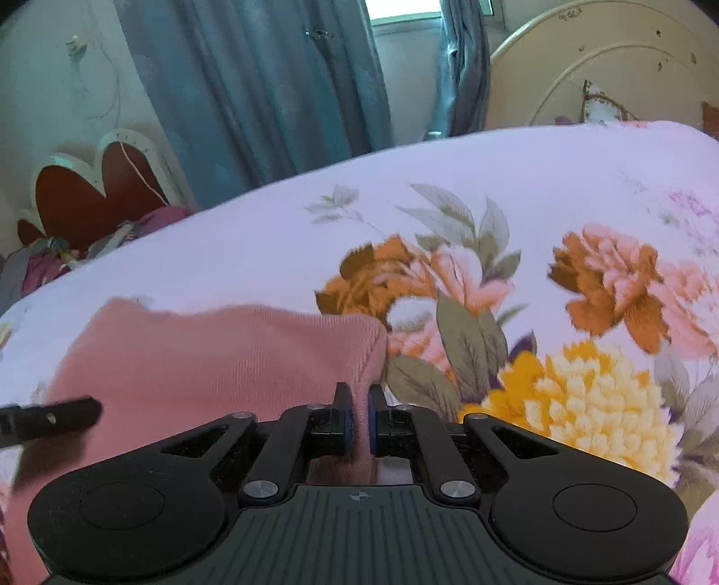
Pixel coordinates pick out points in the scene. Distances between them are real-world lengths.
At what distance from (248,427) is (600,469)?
87 millimetres

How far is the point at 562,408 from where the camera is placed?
5.14 inches

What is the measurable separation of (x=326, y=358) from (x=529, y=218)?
18.8 cm

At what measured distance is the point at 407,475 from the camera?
0.123 meters

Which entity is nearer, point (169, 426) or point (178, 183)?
point (169, 426)

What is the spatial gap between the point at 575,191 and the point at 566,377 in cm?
19.1

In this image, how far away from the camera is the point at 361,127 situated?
1.002m

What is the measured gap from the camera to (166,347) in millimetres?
182

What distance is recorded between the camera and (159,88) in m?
0.870

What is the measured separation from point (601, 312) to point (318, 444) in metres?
0.172

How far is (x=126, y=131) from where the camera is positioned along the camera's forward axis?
1009mm

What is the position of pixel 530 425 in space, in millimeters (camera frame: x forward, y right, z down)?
(132, 82, 55)

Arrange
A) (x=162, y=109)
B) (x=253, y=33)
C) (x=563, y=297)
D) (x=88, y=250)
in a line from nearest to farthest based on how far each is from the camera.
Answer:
(x=563, y=297), (x=253, y=33), (x=162, y=109), (x=88, y=250)

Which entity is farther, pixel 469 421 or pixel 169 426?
pixel 169 426

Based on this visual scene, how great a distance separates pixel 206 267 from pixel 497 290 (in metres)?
0.257

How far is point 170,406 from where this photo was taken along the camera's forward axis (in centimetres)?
15.6

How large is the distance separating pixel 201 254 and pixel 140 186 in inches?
48.29

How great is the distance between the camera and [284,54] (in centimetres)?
83.7

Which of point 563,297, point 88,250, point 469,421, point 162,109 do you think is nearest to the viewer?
point 469,421

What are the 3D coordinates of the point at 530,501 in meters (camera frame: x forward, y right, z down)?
(0.048, 0.033, 0.036)

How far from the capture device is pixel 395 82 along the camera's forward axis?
0.944 meters

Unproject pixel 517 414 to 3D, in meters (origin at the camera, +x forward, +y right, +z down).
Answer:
(0.138, 0.077, 0.051)

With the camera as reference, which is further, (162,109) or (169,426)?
(162,109)
